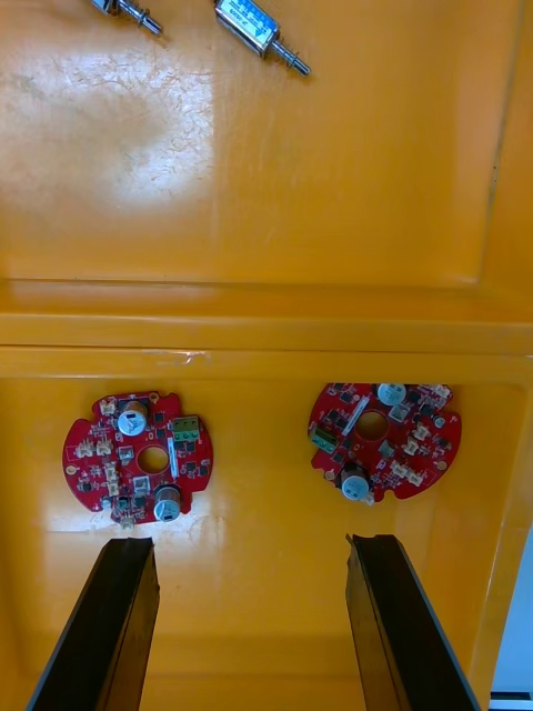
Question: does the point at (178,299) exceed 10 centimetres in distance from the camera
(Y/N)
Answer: Y.

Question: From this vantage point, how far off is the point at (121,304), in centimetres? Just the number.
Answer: 20.8

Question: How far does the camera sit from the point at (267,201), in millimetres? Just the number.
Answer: 238

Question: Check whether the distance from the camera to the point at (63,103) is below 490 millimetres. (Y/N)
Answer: Y.

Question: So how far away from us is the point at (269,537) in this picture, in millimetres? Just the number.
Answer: 299

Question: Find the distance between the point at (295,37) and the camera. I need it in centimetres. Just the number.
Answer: 21.6

